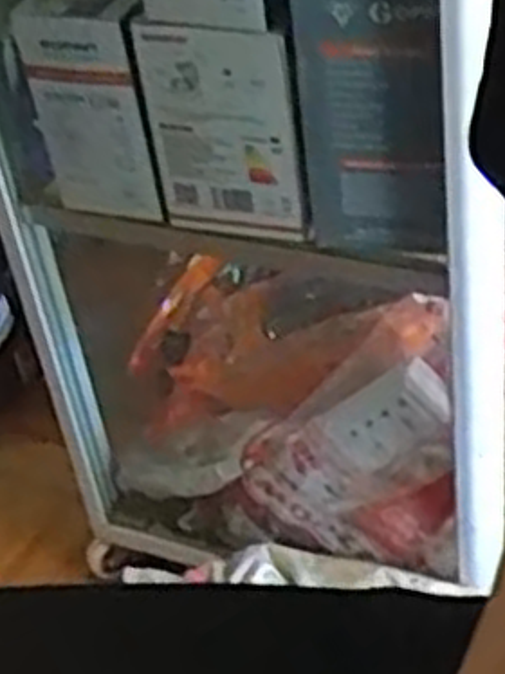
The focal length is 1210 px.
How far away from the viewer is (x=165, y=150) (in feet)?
2.59

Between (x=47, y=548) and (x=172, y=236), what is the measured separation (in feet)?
1.75

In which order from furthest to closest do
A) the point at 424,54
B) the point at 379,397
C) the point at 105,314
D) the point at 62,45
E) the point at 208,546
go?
1. the point at 105,314
2. the point at 208,546
3. the point at 379,397
4. the point at 62,45
5. the point at 424,54

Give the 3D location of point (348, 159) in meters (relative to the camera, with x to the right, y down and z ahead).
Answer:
(0.060, -0.111, 0.752)

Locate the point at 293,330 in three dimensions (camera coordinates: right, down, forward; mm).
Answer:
(36, -6, 1074)

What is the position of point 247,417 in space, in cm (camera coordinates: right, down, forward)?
(-0.4, 6.8, 105.0)

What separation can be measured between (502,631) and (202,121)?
477mm

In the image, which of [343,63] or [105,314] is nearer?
[343,63]

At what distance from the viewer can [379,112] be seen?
0.73 meters

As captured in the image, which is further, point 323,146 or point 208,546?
point 208,546

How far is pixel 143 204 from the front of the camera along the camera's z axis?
84.9 centimetres

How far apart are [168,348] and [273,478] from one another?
207 mm

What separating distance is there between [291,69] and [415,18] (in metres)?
0.09

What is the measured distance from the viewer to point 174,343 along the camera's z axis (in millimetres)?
1170

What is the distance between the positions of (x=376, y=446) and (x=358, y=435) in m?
0.02

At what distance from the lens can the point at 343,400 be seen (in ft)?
3.16

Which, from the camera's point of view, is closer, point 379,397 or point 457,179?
point 457,179

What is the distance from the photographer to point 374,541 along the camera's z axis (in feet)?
3.34

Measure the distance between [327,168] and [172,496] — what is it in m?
0.44

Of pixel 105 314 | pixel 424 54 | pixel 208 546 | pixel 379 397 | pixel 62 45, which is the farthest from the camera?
pixel 105 314

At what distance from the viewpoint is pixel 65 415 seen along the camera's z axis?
3.661 ft

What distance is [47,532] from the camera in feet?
4.23

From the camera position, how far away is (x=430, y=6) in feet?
2.23
